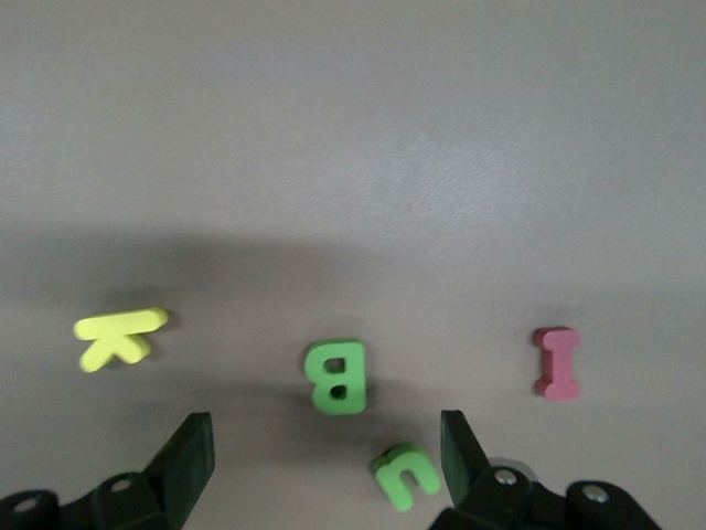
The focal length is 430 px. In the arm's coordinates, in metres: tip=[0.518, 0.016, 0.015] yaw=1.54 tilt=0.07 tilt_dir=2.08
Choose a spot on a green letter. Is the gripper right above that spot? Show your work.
Green letter: at (334, 364)
Spot straight below the gripper: (327, 404)
Gap right in the picture ≈ 0.004 m
Gap up in the picture ≈ 0.015 m
Picture right, in the arm's axes = (cos(yaw), sin(yaw)) = (cos(1.54), sin(1.54)) = (0.031, 1.000)
Picture up, in the arm's axes = (-sin(yaw), cos(yaw)) = (-1.000, 0.031)
Move = gap right · picture right + gap up · picture up = 0.004 · (0.031, 1.000) + 0.015 · (-1.000, 0.031) = (-0.015, 0.004) m
Target = tip + move = (0.518, 0.016) + (-0.015, 0.004) = (0.503, 0.020) m
Distance to move = √((-0.015)² + 0.004²) = 0.016 m
Lined up (within 0.02 m)? 0.016 < 0.02, so yes
